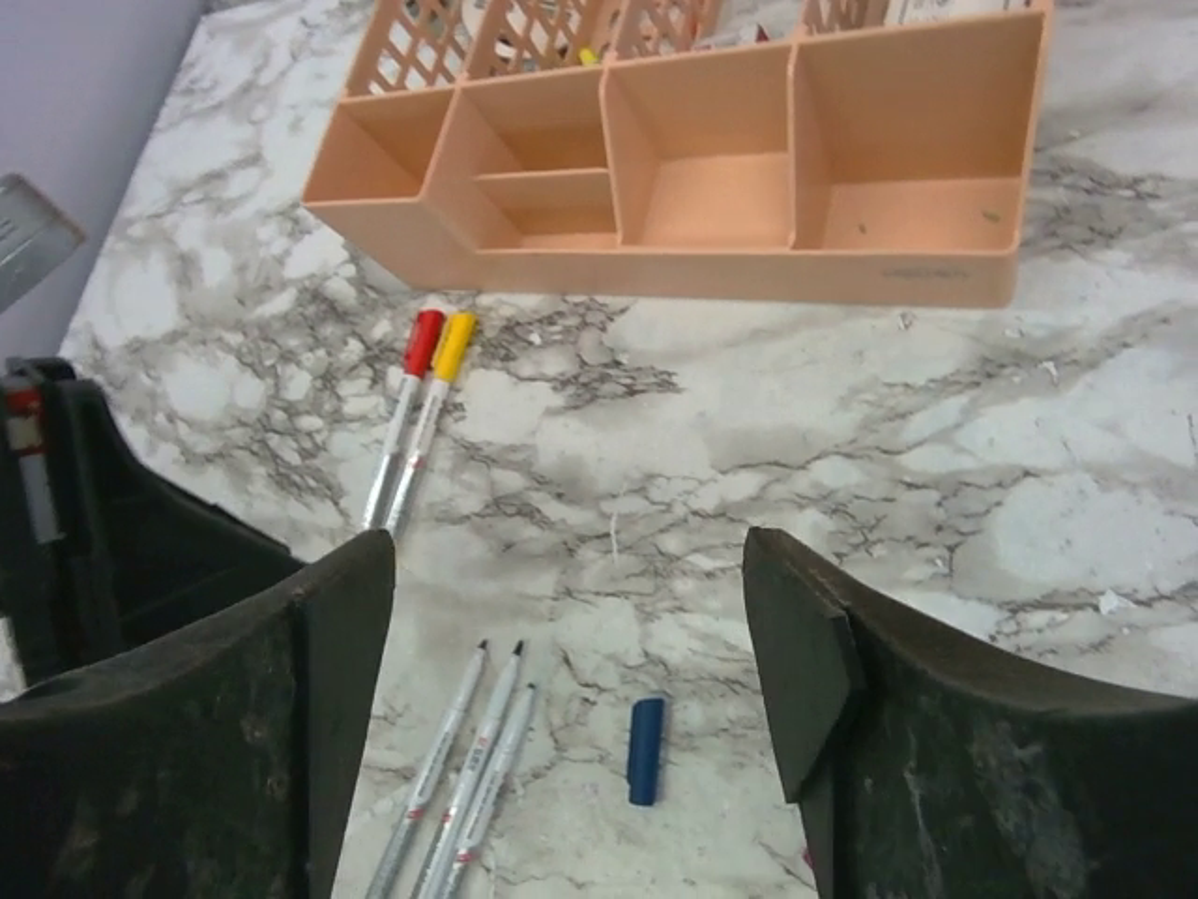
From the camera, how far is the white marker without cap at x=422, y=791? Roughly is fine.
approximately 34cm
